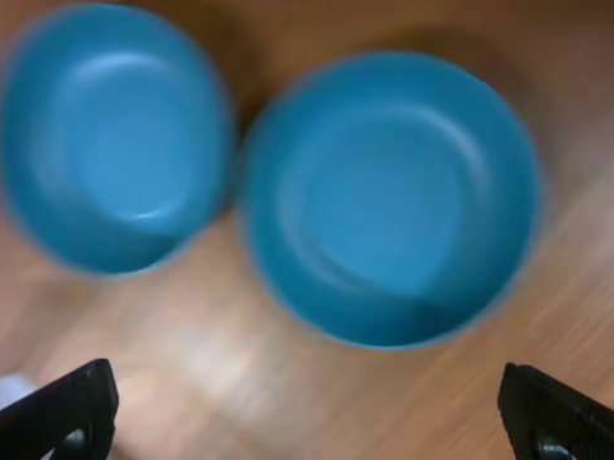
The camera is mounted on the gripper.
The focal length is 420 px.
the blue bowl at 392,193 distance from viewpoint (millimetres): 325
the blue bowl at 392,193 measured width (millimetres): 209
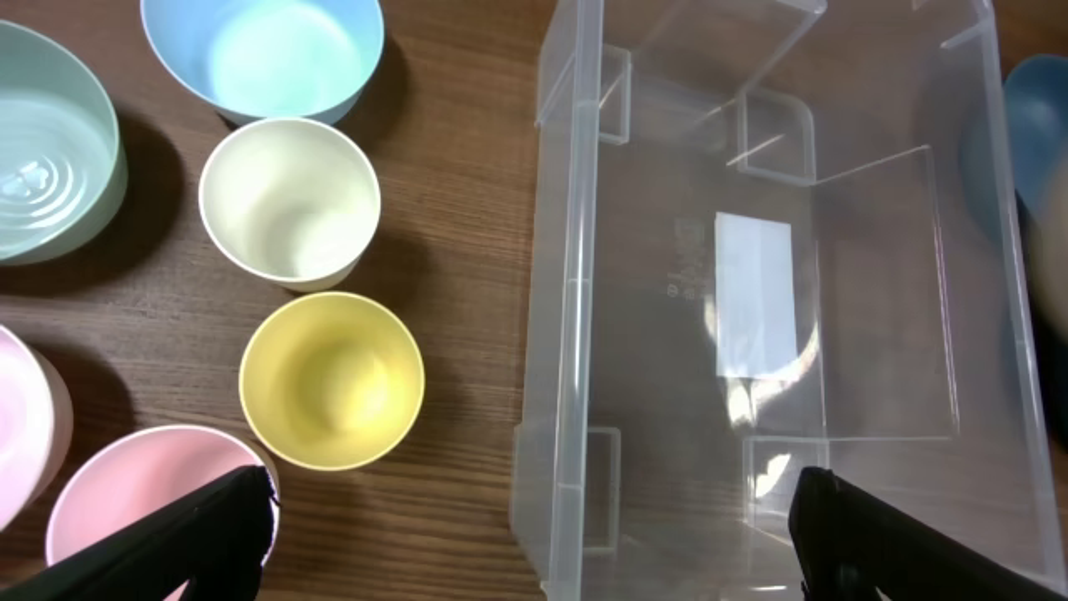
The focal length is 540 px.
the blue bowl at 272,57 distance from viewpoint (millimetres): 331
